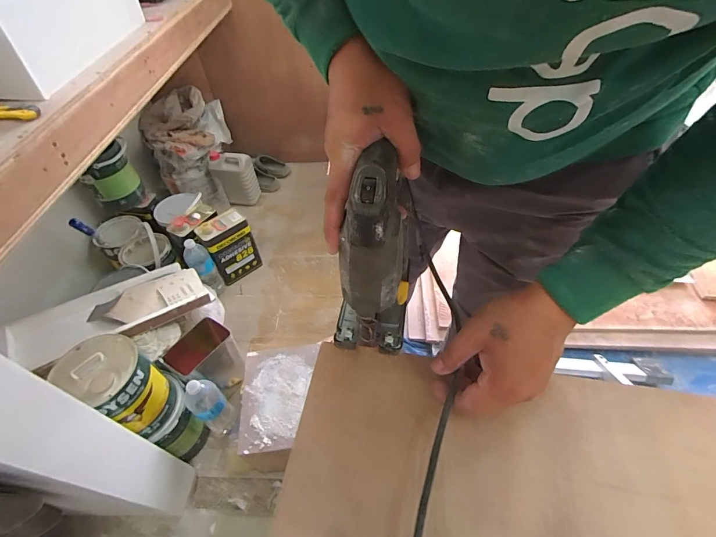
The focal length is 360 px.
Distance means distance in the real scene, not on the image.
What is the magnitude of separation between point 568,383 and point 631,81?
0.280m

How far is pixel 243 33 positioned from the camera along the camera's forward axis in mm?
1549

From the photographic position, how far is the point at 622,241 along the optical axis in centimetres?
27.0

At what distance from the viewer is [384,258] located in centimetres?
29.9

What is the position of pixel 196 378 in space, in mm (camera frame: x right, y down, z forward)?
(-402, 275, 889)

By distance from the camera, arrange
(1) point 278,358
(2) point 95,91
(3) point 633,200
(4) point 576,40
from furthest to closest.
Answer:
(1) point 278,358 > (2) point 95,91 > (3) point 633,200 > (4) point 576,40

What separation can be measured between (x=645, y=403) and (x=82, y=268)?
5.356 feet

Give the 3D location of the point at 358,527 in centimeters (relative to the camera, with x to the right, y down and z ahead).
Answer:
(0.1, 21.0, 28.8)

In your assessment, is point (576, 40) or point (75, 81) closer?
point (576, 40)

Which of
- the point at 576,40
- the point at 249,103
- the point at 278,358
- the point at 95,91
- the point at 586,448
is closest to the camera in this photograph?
the point at 576,40

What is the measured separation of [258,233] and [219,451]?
0.943 metres

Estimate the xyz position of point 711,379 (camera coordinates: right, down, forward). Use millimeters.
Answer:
(1075, 338, 1083)

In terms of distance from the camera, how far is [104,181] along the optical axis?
4.161 feet

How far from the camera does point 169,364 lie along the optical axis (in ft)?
3.039

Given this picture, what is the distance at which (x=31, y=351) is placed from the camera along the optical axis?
2.934 feet

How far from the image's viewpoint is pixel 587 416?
34.3cm

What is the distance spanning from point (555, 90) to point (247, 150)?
1735 millimetres

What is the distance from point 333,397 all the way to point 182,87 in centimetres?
178.4

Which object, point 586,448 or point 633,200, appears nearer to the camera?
point 633,200

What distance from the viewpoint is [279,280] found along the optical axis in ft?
4.554

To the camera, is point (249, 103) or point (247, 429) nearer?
point (247, 429)

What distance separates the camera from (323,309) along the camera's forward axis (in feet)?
4.121

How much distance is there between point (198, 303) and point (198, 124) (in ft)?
3.258
